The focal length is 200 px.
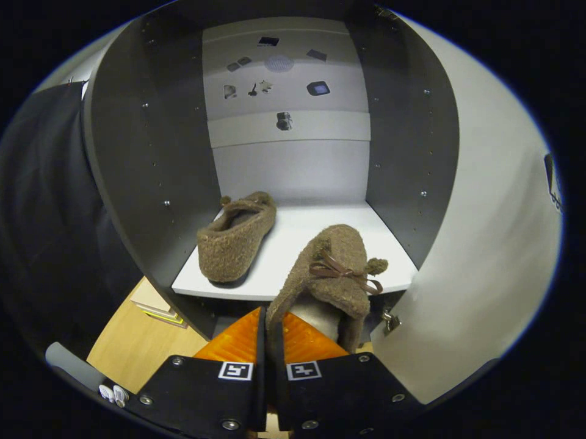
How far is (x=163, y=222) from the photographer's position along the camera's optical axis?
0.226 meters

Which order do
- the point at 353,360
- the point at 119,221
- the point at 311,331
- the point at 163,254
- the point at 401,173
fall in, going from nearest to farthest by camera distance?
the point at 353,360, the point at 311,331, the point at 119,221, the point at 163,254, the point at 401,173

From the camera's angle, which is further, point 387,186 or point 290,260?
point 387,186

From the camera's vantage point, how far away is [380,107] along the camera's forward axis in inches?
11.49

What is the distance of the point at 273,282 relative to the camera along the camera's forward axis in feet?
0.764

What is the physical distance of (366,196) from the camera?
43.9 centimetres

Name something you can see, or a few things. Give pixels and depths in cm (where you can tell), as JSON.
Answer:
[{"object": "held slipper", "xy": [331, 274]}, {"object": "shelf", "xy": [296, 244], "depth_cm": 30.2}]

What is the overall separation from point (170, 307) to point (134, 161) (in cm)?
40.5

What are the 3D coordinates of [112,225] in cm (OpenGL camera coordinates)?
(-80.3, -1.9, -62.2)

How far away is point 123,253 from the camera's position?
2.217ft

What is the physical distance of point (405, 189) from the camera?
27.4 centimetres

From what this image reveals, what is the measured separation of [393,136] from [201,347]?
0.666m

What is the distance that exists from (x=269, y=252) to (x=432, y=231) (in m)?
0.228

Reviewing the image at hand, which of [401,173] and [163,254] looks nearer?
[163,254]

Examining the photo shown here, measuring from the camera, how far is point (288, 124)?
0.368 meters

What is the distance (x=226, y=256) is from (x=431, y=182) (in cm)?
26.8

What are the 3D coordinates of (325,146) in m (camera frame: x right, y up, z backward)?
(0.070, 0.176, -0.391)

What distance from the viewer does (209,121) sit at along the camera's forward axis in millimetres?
355
